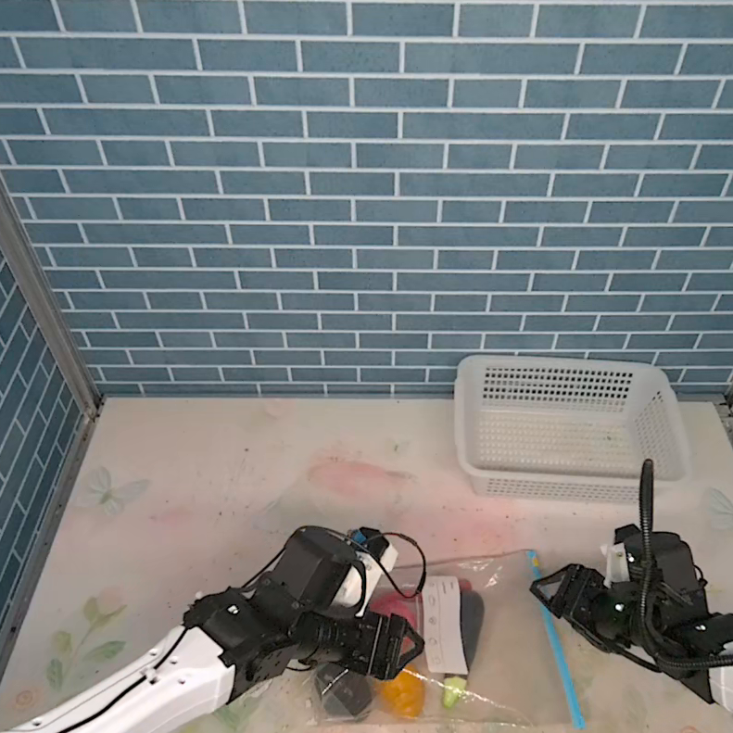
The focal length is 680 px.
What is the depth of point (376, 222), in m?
0.998
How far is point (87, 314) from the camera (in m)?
1.124
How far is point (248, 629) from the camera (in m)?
0.577
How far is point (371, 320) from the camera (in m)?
1.138
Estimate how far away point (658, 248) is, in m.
1.041
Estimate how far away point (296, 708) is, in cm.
88.3
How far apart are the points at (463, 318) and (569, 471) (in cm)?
30.8
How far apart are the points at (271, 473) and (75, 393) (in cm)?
40.5
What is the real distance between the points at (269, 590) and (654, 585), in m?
0.381
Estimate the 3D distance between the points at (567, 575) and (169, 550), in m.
0.606
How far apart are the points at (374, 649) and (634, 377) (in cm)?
70.7
